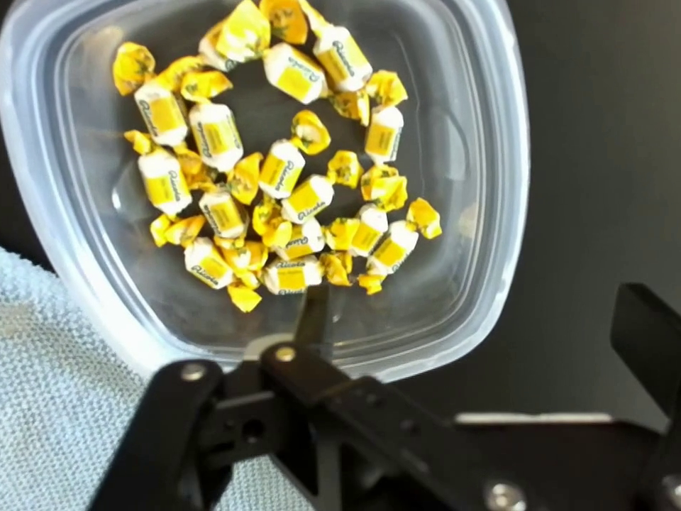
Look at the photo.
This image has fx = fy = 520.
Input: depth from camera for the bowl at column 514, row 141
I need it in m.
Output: about 0.175 metres
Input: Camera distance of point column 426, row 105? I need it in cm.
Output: about 21.6 centimetres
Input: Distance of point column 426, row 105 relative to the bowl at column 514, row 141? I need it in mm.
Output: about 53 millimetres
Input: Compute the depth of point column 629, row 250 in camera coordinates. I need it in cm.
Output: about 25.3 centimetres
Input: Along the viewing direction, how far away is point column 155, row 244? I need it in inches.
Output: about 9.4 inches
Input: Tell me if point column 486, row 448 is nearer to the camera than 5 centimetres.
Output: no
